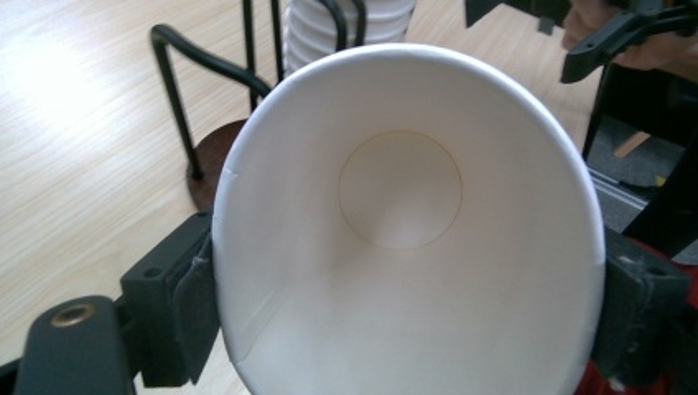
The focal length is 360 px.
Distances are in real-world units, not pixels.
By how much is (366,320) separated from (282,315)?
2.4 centimetres

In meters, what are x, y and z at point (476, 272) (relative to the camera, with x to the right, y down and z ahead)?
(0.035, 0.021, 0.098)

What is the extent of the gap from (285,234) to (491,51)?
0.428 meters

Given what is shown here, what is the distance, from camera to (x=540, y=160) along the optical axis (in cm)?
7.2

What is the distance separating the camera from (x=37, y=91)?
0.283m

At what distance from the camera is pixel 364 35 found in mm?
222

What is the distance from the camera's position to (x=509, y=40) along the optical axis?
45.5 cm

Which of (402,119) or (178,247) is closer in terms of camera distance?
(178,247)

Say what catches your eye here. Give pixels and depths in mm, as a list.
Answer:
- white paper cup (404, 239): 129 mm

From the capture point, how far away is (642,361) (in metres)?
0.058

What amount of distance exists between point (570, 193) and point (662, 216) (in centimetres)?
51.4

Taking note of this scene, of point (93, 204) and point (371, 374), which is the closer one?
point (371, 374)

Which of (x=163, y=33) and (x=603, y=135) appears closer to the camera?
(x=163, y=33)

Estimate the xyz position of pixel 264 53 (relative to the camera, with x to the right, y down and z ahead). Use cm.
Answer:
(-8.6, -14.6, 36.1)

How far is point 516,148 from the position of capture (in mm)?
78

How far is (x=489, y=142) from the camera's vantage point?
85 millimetres

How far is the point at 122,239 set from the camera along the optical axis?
0.227 metres

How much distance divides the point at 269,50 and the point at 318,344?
1.118 feet
